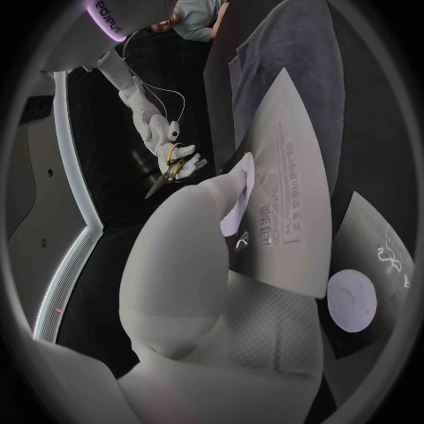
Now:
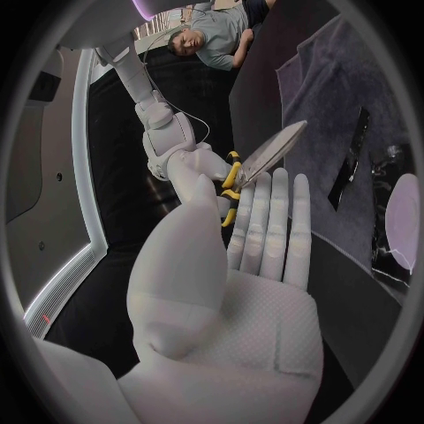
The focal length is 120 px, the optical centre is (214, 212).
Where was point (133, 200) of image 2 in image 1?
[122, 176]
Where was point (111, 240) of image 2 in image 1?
[105, 219]
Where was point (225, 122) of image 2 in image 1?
[205, 92]
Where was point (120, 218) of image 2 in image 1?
[111, 196]
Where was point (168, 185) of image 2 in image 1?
[153, 157]
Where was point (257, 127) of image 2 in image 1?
[220, 106]
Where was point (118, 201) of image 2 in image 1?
[108, 181]
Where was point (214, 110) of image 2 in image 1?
[193, 82]
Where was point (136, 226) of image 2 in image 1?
[127, 200]
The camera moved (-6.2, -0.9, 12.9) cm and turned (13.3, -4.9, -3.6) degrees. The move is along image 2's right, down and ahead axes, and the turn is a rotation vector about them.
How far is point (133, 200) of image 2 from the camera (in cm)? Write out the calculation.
In image 1: (122, 176)
Lens distortion: too large to triangulate
Depth by eye ≈ 119.4 cm
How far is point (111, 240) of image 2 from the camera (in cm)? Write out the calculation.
In image 1: (105, 219)
Lens distortion: too large to triangulate
Depth by eye ≈ 126.0 cm
